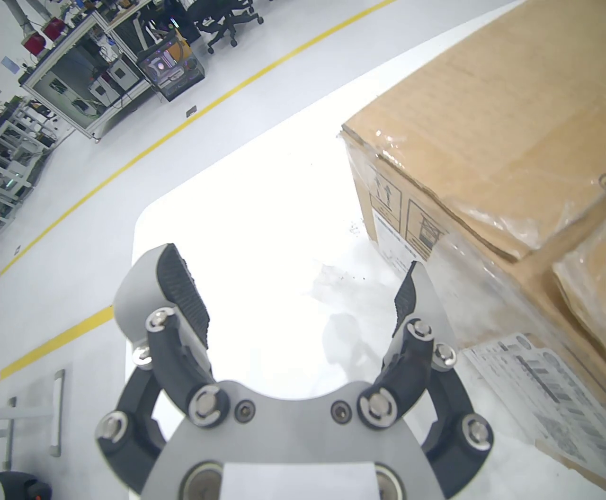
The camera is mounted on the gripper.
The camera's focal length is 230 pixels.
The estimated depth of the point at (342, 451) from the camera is 5 cm.
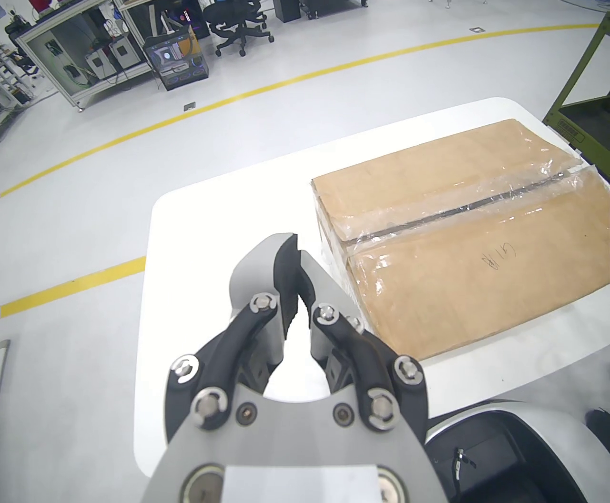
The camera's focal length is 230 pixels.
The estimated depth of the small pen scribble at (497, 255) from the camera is 21 cm.
